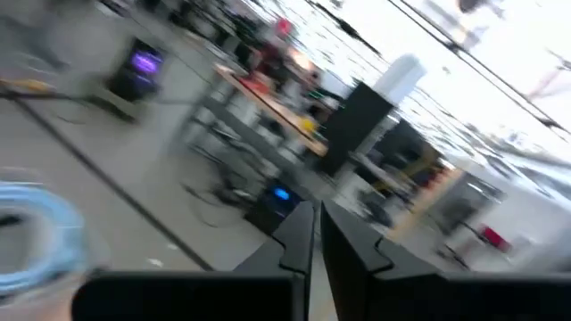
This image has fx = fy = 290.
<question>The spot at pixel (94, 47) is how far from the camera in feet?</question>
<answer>9.6 ft</answer>
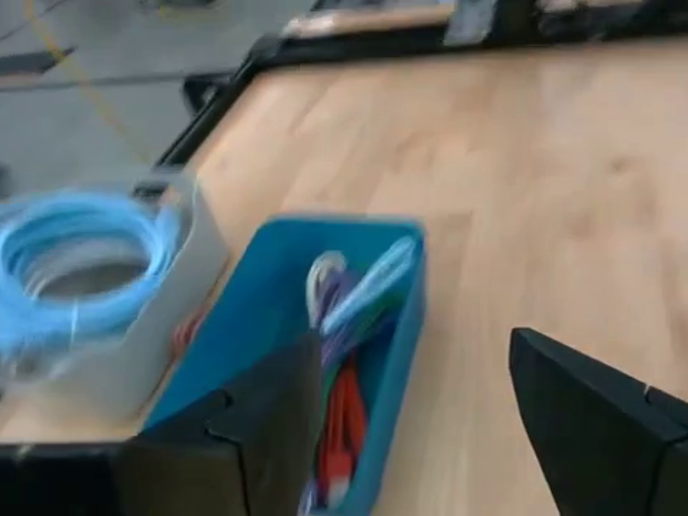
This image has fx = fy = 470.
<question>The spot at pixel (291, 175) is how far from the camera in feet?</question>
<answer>1.6 ft</answer>
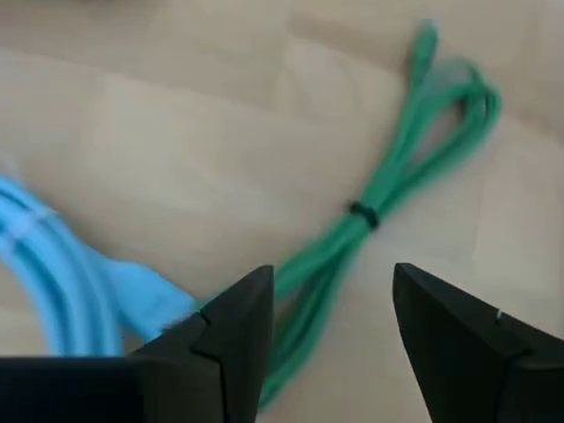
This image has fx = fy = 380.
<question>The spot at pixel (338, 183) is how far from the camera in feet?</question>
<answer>0.5 ft</answer>
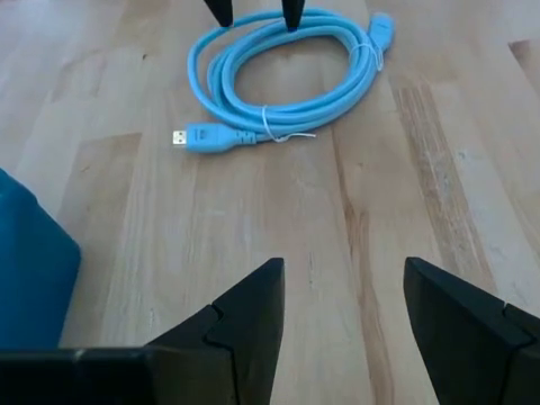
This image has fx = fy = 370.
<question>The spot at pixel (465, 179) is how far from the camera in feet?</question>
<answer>0.7 ft</answer>
